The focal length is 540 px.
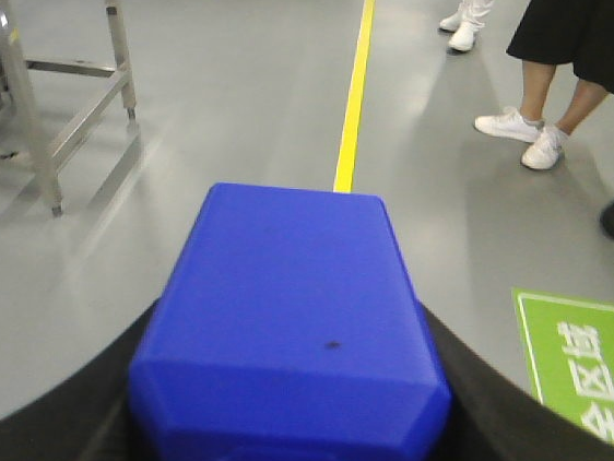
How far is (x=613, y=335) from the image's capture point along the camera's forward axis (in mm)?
1432

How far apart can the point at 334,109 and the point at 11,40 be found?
1.236 m

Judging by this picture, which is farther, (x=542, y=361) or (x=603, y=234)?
(x=603, y=234)

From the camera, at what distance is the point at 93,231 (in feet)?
5.099

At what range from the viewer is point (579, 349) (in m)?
1.389

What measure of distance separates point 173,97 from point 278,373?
7.199 ft

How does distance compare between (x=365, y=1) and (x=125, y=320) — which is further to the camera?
(x=365, y=1)

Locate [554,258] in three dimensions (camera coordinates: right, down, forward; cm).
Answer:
(72.3, 8.0, 162.8)

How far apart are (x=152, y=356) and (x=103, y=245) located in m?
1.536

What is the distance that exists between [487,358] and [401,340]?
1.369m

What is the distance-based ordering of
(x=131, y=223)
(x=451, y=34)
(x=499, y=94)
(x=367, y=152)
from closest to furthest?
(x=131, y=223), (x=367, y=152), (x=499, y=94), (x=451, y=34)

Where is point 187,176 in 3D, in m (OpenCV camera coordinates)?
(-0.397, -0.179, 1.773)

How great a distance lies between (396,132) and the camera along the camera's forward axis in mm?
2065

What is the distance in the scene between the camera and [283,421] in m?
0.077

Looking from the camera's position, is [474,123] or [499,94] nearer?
[474,123]

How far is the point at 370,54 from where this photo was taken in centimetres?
257.1

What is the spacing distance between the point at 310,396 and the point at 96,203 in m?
1.693

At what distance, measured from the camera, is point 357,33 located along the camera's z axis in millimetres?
2740

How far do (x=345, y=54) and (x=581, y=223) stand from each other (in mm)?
1333

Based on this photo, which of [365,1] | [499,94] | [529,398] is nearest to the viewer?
[529,398]

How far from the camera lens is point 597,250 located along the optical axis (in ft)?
5.474

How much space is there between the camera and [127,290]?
140.4 centimetres

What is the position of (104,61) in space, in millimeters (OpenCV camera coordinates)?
(-891, -744, 2328)
